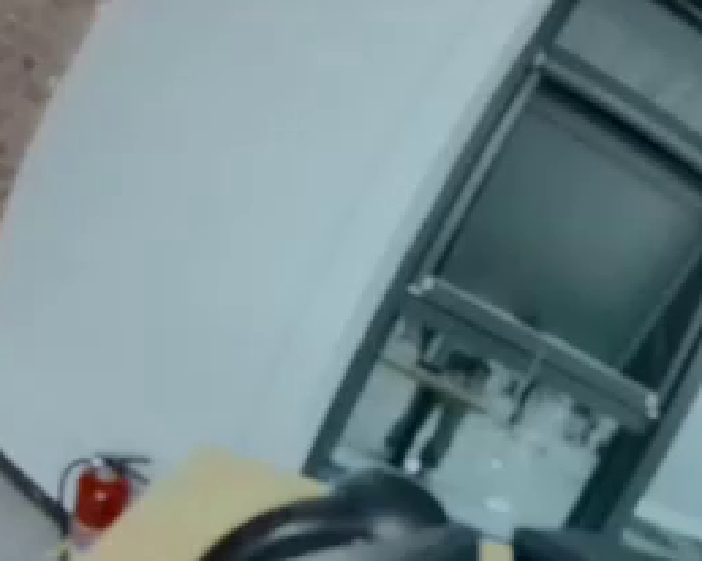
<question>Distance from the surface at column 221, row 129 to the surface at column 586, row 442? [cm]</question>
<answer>147.3 cm</answer>
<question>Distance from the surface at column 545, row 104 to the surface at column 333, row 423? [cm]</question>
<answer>116.9 cm</answer>
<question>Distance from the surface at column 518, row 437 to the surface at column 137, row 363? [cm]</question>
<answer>123.1 cm</answer>
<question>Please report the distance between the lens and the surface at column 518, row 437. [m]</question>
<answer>1.343 m</answer>
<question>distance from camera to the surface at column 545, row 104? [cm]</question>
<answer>115.8 cm</answer>
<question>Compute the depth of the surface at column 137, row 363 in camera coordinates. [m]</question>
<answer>1.006 m</answer>
